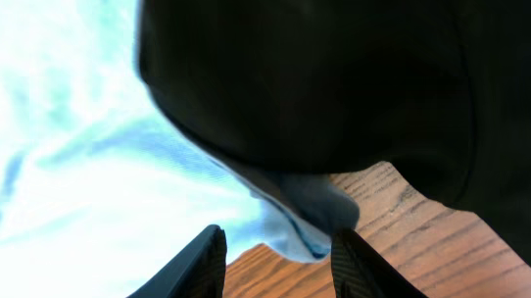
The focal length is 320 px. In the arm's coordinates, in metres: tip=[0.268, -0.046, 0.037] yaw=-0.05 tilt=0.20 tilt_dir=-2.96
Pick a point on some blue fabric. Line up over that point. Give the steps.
Blue fabric: pixel (96, 190)
Going straight down, the gripper lands at: (297, 163)
Offset right in the picture ≈ -0.108 m
Offset up in the picture ≈ -0.035 m
Picture right, in the arm's axes = (cos(yaw), sin(yaw)) = (cos(-0.05), sin(-0.05)) = (0.999, -0.050)
Picture up, in the arm's axes = (-sin(yaw), cos(yaw)) = (0.050, 0.999)
Move = offset right × picture right + offset up × picture up = -0.108 × (0.999, -0.050) + (-0.035) × (0.050, 0.999) = (-0.110, -0.030) m
Target = tip + move = (0.268, -0.046) + (-0.110, -0.030) = (0.158, -0.076) m
Length of the move = √((-0.110)² + (-0.030)²) = 0.114 m
Already lined up (within 0.02 m)? 0.114 ≥ 0.02, so no
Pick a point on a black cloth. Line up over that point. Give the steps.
Black cloth: pixel (335, 60)
Going straight down, the gripper lands at: (297, 163)
Offset right in the picture ≈ 0.012 m
Offset up in the picture ≈ 0.044 m
Picture right, in the arm's axes = (cos(yaw), sin(yaw)) = (cos(-0.05), sin(-0.05)) = (0.999, -0.050)
Picture up, in the arm's axes = (-sin(yaw), cos(yaw)) = (0.050, 0.999)
Move = offset right × picture right + offset up × picture up = 0.012 × (0.999, -0.050) + 0.044 × (0.050, 0.999) = (0.014, 0.043) m
Target = tip + move = (0.268, -0.046) + (0.014, 0.043) = (0.282, -0.003) m
Length of the move = √(0.014² + 0.043²) = 0.045 m
Already lined up (within 0.02 m)? 0.045 ≥ 0.02, so no
